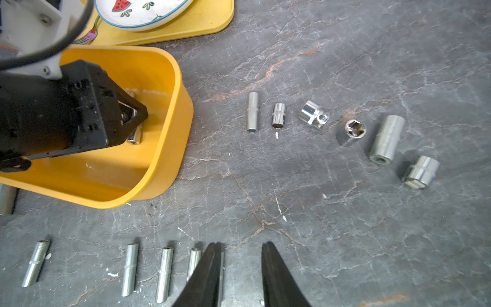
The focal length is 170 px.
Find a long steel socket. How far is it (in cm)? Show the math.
Location: (384, 146)
Endpoints: (379, 163), (395, 115)
Apparent size = √((395 − 379)² + (163 − 115)²) = 51 px
Actual size ≈ 4.9 cm
Distance from the camera = focal length × actual size ÷ apparent size = 170 × 4.9 ÷ 51 = 16.3 cm
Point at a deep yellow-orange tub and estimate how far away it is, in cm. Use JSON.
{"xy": [101, 178], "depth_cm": 23.0}
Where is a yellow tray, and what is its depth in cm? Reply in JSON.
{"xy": [205, 18], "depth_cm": 27.7}
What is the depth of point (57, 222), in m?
0.227
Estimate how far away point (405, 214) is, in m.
0.170
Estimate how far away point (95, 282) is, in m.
0.199
